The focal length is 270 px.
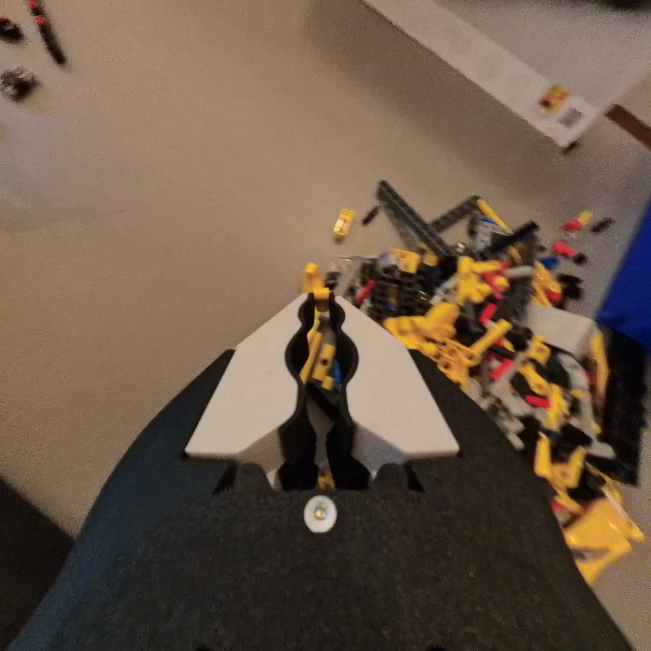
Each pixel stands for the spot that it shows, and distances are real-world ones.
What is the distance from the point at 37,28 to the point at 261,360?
0.326m

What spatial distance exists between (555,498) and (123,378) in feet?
0.896

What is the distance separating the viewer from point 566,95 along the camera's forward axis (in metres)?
0.215

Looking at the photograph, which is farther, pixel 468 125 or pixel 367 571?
pixel 468 125

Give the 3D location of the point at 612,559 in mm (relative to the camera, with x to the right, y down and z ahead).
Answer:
(180, 147, 171)

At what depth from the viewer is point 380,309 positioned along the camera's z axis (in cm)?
17.2

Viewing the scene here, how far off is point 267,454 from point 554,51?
327mm

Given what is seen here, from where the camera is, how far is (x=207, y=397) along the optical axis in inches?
3.06

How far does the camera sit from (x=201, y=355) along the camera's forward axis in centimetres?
17.8

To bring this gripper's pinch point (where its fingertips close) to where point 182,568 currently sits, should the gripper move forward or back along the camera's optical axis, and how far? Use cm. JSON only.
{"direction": "back", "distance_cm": 10.9}

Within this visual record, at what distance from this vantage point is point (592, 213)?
0.749 feet

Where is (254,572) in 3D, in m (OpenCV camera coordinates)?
(-0.011, 0.039, 0.043)

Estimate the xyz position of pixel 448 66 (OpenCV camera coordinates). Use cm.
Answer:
(10.7, -22.7, 23.9)

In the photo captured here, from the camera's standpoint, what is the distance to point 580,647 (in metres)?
0.036

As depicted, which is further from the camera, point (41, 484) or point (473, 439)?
point (41, 484)

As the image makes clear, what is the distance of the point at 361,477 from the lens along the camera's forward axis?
0.165m

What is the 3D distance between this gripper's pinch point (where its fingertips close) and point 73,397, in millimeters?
163

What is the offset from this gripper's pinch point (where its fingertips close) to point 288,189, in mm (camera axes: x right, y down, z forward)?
(-27, -87, 53)

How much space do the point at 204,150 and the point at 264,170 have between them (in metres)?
0.046

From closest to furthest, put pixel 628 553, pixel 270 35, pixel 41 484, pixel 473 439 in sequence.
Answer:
pixel 473 439
pixel 41 484
pixel 628 553
pixel 270 35

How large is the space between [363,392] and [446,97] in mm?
280

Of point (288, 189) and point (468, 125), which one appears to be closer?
point (288, 189)

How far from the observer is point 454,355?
15.1cm

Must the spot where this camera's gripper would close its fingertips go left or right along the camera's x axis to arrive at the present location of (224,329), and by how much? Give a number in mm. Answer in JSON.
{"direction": "left", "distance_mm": 66}

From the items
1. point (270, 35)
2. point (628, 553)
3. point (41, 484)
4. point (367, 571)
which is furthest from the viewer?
point (270, 35)

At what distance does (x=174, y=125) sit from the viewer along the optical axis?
204 mm

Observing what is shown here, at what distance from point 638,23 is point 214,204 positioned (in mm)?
300
